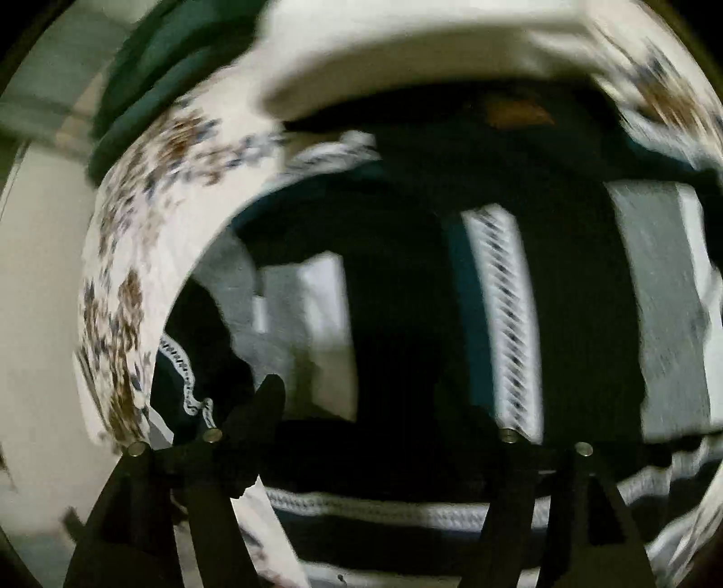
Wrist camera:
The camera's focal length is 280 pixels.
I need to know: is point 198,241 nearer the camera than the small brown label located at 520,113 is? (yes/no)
no

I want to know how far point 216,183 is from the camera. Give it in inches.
10.6 in

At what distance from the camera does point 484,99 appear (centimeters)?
15.1 cm

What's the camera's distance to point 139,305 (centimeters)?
33.0 cm

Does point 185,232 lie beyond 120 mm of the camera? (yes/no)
yes

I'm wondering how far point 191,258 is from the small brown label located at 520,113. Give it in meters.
0.344 m

